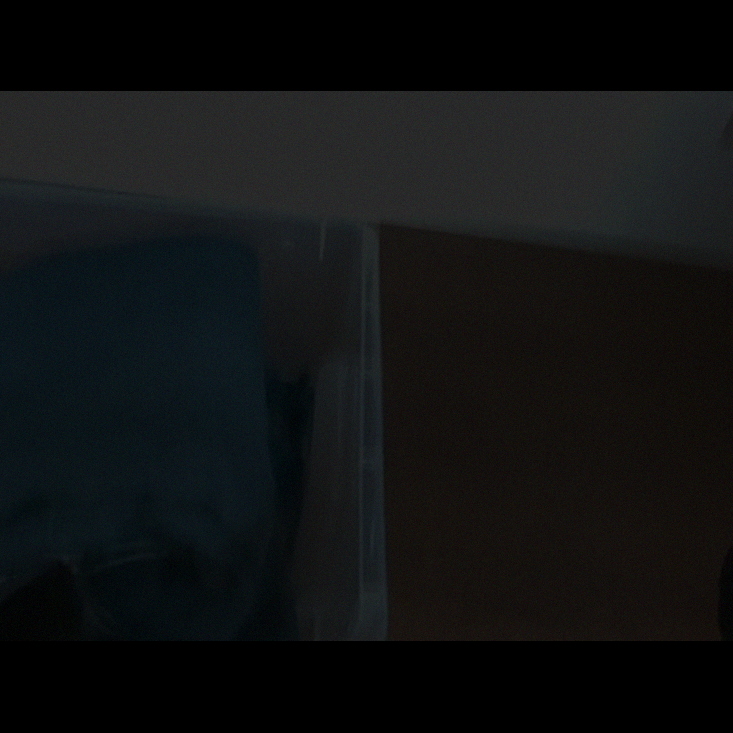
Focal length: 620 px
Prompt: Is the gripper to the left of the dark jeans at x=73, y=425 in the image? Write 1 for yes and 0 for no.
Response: 0

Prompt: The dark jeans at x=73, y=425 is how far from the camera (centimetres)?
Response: 24.2cm

